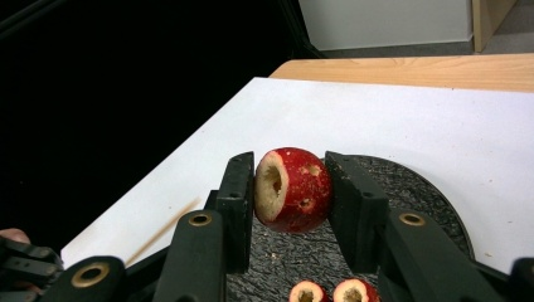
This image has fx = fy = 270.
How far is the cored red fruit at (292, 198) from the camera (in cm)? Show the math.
Real size ~ 2.7 cm
Edges: (292, 147), (292, 232)
Size in pixels = 232 - 147 = 85 px
Depth = focal length * real size / size in pixels = 270 * 2.7 / 85 = 8.6 cm
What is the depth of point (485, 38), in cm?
79.0
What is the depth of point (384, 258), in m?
0.068
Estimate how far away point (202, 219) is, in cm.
6.6
